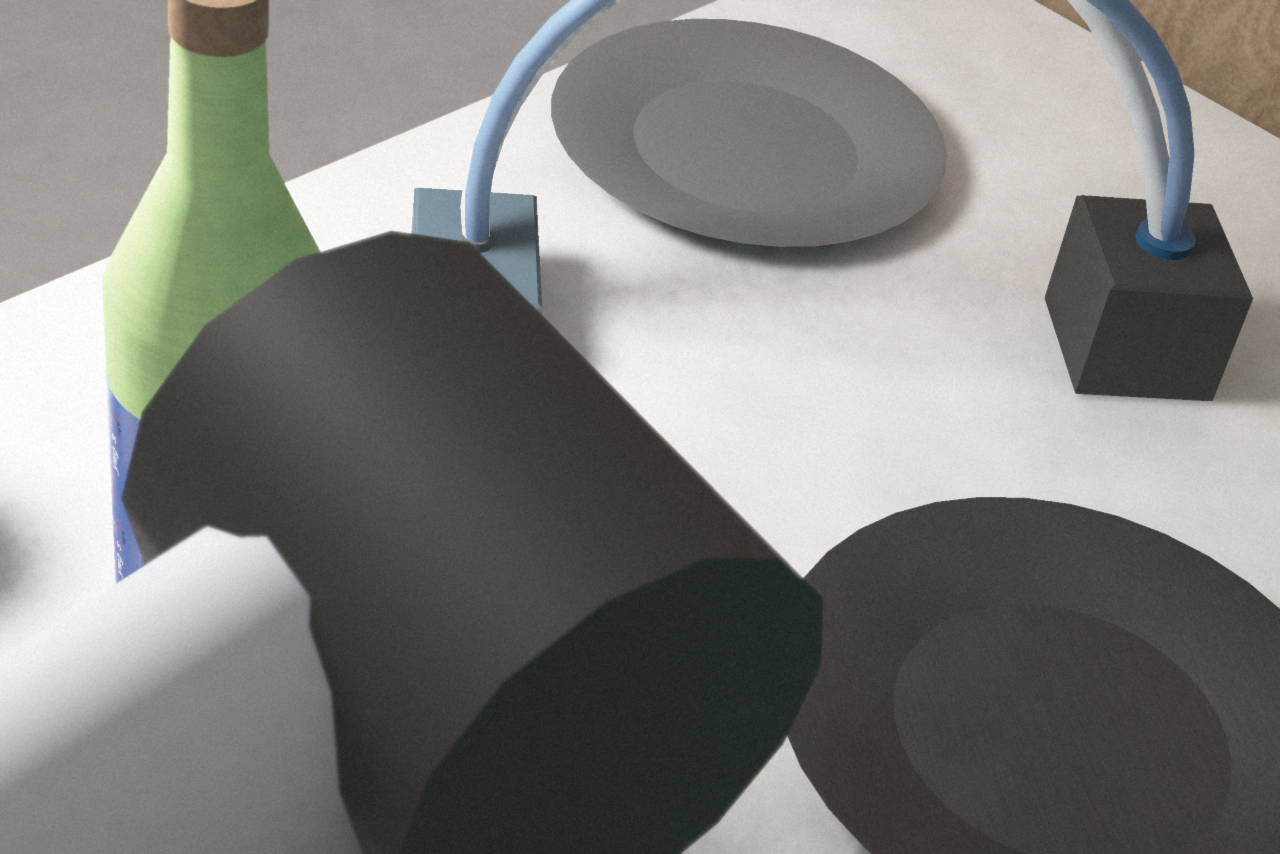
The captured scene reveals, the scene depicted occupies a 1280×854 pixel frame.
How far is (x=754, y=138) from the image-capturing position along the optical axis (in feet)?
3.821

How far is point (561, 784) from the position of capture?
1.258 feet

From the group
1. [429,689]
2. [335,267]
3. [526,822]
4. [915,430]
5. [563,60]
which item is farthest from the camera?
[563,60]

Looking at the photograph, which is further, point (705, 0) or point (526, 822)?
point (705, 0)

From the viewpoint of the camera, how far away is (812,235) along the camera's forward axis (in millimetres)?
1088

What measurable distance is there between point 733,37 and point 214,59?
1.978 ft

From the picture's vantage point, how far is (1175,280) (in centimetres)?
100.7

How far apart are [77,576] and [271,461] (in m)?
0.512

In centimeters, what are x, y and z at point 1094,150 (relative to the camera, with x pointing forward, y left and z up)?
(120.6, -25.1, 15.2)

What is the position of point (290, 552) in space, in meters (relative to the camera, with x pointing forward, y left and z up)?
(0.383, 0.061, -0.022)

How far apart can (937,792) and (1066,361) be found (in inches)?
11.37

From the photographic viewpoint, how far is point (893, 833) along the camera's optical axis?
2.659ft

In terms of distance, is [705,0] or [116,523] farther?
[705,0]

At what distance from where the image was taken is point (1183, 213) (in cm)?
100.8

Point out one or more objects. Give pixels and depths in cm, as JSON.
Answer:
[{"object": "plate", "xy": [748, 132], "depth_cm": 116.8}]

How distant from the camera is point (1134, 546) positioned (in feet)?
3.096

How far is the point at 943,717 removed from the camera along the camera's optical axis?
871 millimetres

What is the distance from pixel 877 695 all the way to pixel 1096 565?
130 millimetres
